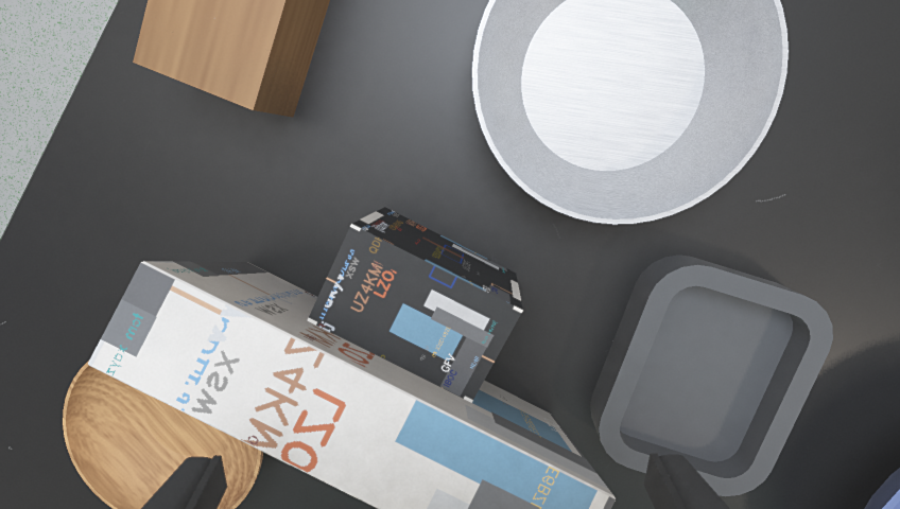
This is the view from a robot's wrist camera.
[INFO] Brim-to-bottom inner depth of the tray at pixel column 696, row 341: 1 cm
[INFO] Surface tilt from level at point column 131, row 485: 47°
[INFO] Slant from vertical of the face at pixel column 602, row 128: 90°
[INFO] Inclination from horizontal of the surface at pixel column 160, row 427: 0°
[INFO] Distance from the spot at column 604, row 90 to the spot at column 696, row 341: 10 cm
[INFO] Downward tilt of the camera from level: 78°
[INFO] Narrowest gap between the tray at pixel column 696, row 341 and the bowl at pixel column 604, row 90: 2 cm
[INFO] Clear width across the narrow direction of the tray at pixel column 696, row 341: 5 cm
